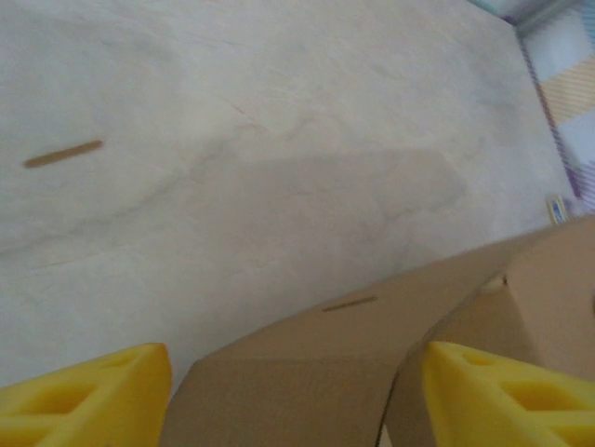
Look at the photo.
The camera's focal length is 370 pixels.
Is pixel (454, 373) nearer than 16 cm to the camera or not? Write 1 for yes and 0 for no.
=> 1
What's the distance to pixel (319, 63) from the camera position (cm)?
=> 33.0 cm.
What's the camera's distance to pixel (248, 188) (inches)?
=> 9.9 in.
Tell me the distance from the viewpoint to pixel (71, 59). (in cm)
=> 21.1 cm.
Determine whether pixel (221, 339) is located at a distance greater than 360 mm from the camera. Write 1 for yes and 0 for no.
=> 0
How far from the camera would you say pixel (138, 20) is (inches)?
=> 9.5 in.
